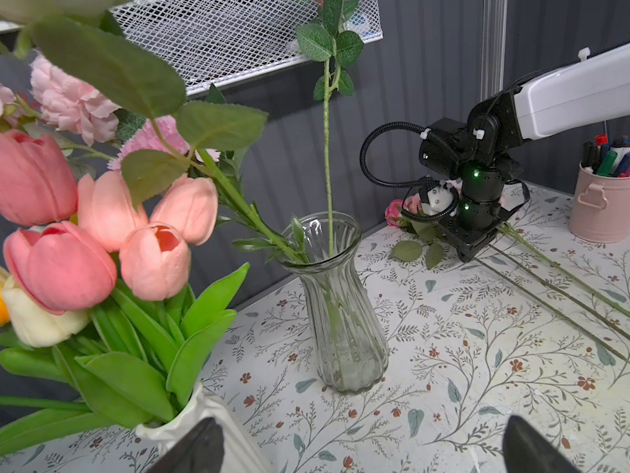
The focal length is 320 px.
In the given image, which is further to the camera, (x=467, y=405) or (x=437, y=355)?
(x=437, y=355)

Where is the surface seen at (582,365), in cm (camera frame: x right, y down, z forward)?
(33.4, 15.0, 34.5)

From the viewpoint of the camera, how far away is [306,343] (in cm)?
50.5

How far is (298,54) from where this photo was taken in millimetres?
434

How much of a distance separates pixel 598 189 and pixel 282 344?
55.8cm

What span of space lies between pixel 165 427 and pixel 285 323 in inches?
12.27

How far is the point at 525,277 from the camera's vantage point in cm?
47.6

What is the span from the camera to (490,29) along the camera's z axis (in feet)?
2.229

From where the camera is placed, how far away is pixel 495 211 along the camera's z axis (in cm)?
43.1

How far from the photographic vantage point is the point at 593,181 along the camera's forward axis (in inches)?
17.87

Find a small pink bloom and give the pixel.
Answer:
(394,211)

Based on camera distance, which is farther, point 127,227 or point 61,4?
point 127,227

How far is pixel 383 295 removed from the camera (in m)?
0.539

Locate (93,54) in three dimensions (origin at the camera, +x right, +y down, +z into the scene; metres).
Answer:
(-0.071, -0.055, 0.117)

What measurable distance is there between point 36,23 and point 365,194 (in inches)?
24.63

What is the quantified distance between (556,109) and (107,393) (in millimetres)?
442

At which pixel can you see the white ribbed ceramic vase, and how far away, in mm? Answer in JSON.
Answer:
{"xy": [245, 465], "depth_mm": 301}

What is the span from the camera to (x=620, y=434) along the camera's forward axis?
0.281m
